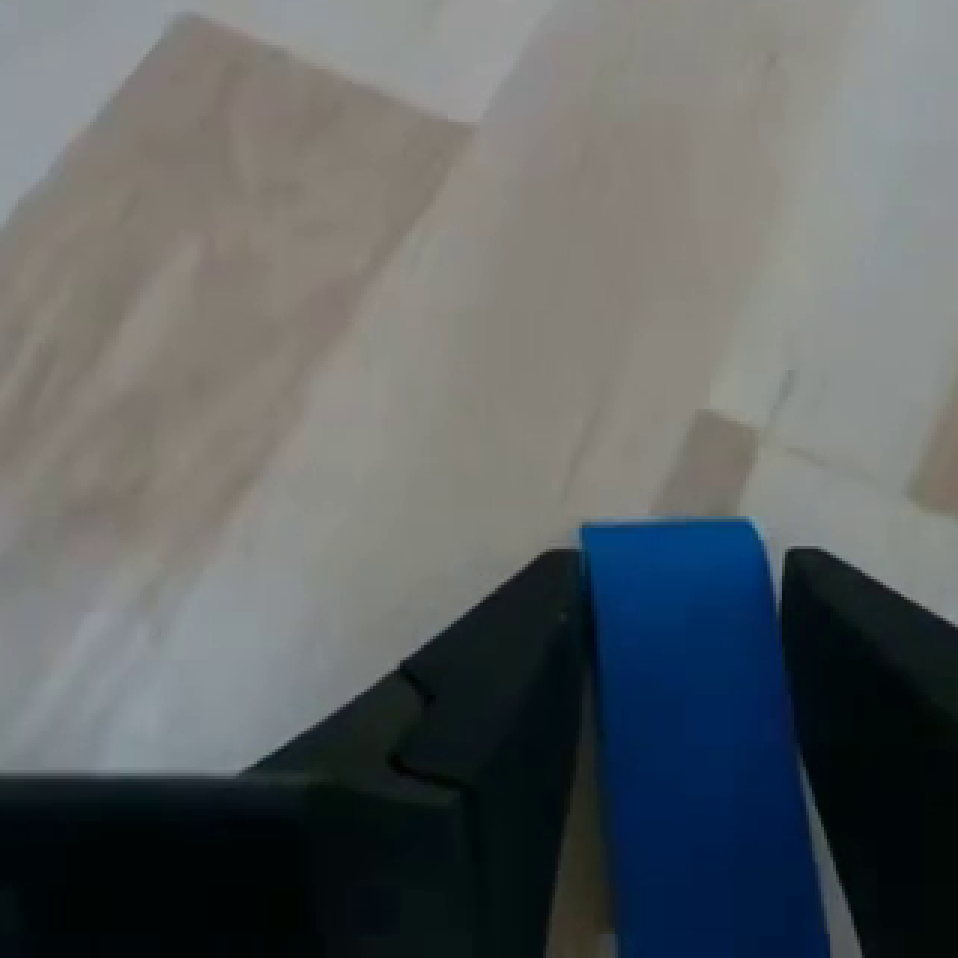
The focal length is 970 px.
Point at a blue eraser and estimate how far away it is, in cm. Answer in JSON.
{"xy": [705, 819], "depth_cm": 8.9}
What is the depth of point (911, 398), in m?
0.120
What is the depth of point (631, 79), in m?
0.136
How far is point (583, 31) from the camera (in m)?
0.139
